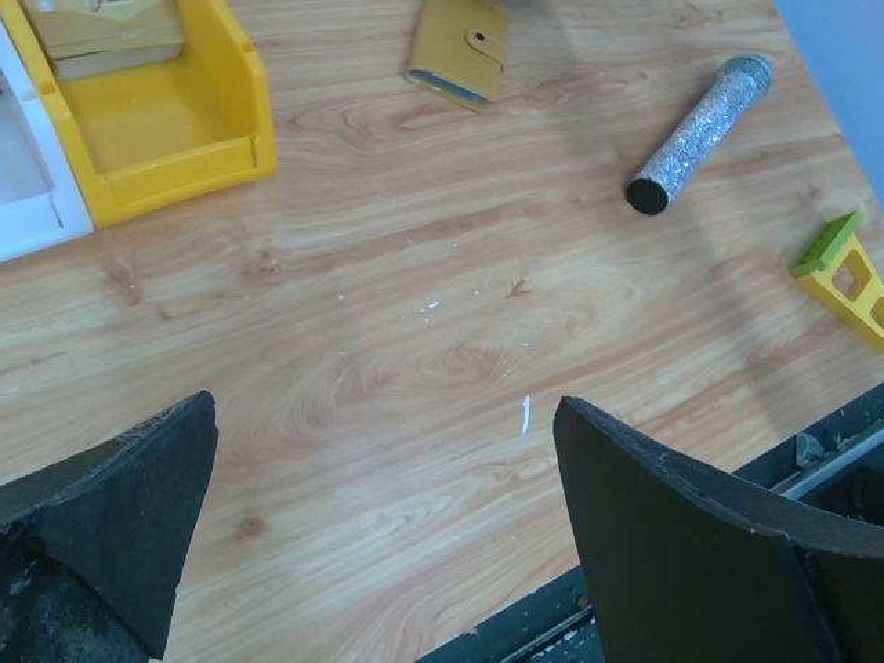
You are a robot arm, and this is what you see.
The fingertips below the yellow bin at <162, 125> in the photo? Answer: Yes.
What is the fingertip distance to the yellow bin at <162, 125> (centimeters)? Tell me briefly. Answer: That's about 34.0 cm.
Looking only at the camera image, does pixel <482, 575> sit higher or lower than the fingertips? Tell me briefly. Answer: In the camera image, pixel <482, 575> appears lower than the fingertips.
